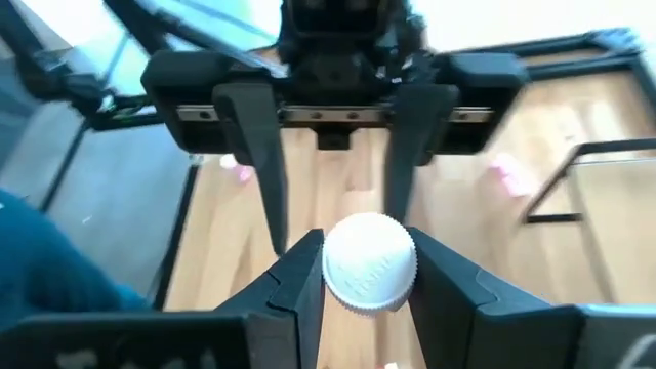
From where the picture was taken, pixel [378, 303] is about 8.5 centimetres away.
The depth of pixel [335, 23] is 14.9 centimetres.
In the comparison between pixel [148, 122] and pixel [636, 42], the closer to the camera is pixel [636, 42].
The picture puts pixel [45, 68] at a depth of 55.3 centimetres.
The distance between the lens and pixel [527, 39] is 57.6 centimetres.
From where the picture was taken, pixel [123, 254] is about 147.5 centimetres away.
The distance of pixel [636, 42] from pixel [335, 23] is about 61.2 centimetres.
